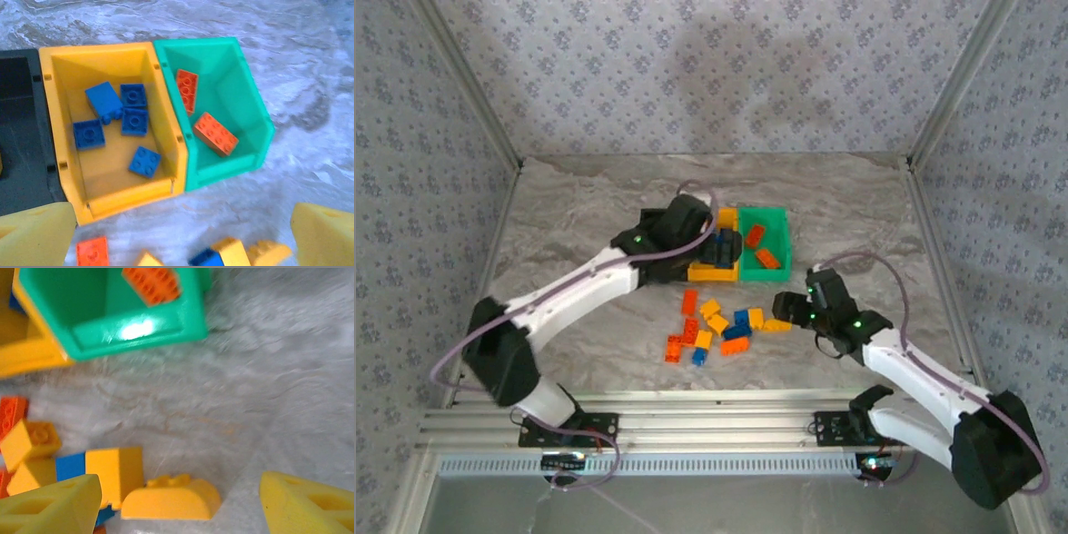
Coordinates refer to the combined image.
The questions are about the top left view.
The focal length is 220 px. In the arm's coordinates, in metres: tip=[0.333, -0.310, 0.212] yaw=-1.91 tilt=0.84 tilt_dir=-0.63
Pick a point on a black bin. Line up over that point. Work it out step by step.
Black bin: at (16, 127)
Going straight down, the gripper lands at: (135, 213)
Gap right in the picture ≈ -0.149 m
Gap up in the picture ≈ 0.096 m
Picture right, in the arm's axes = (cos(yaw), sin(yaw)) = (cos(-1.91), sin(-1.91)) = (-0.333, -0.943)
Picture up, in the arm's axes = (-sin(yaw), cos(yaw)) = (0.943, -0.333)
Move = gap right * picture right + gap up * picture up = -0.149 * (-0.333, -0.943) + 0.096 * (0.943, -0.333) = (0.140, 0.109) m
Goal = tip + move = (0.333, -0.310) + (0.140, 0.109) = (0.473, -0.201) m
Length of the move = sqrt(0.140^2 + 0.109^2) = 0.177 m
Lined up already (within 0.02 m)? 0.177 >= 0.02, so no
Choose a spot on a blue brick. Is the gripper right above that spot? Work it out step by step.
Blue brick: at (206, 258)
Going straight down, the gripper lands at: (135, 213)
Gap right in the picture ≈ 0.084 m
Gap up in the picture ≈ -0.051 m
Picture right, in the arm's axes = (cos(yaw), sin(yaw)) = (cos(-1.91), sin(-1.91)) = (-0.333, -0.943)
Picture up, in the arm's axes = (-sin(yaw), cos(yaw)) = (0.943, -0.333)
Move = gap right * picture right + gap up * picture up = 0.084 * (-0.333, -0.943) + (-0.051) * (0.943, -0.333) = (-0.076, -0.062) m
Goal = tip + move = (0.333, -0.310) + (-0.076, -0.062) = (0.257, -0.372) m
Length of the move = sqrt((-0.076)^2 + (-0.062)^2) = 0.098 m
Lined up (within 0.02 m)? 0.098 >= 0.02, so no
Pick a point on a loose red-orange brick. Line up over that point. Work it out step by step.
Loose red-orange brick: at (93, 253)
Going straight down, the gripper lands at: (135, 213)
Gap right in the picture ≈ -0.045 m
Gap up in the picture ≈ -0.041 m
Picture right, in the arm's axes = (cos(yaw), sin(yaw)) = (cos(-1.91), sin(-1.91)) = (-0.333, -0.943)
Picture up, in the arm's axes = (-sin(yaw), cos(yaw)) = (0.943, -0.333)
Move = gap right * picture right + gap up * picture up = -0.045 * (-0.333, -0.943) + (-0.041) * (0.943, -0.333) = (-0.024, 0.056) m
Goal = tip + move = (0.333, -0.310) + (-0.024, 0.056) = (0.309, -0.254) m
Length of the move = sqrt((-0.024)^2 + 0.056^2) = 0.061 m
Lined up already (within 0.02 m)? 0.061 >= 0.02, so no
